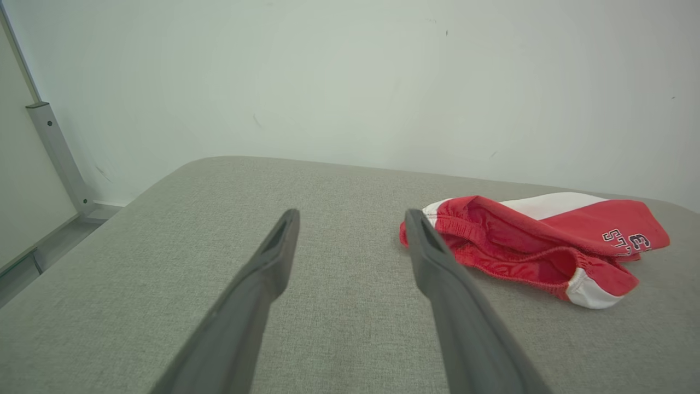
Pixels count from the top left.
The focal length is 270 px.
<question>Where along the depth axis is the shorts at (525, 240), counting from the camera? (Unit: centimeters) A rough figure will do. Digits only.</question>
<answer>25</answer>
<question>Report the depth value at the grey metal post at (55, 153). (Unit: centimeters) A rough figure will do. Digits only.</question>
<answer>61</answer>
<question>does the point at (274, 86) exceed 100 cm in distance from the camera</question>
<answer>no</answer>
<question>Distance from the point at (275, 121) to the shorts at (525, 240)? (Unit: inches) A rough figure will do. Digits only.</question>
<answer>21</answer>
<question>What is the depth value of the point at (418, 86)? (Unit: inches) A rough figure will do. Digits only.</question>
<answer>22</answer>
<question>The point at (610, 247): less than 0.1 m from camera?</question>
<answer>no</answer>
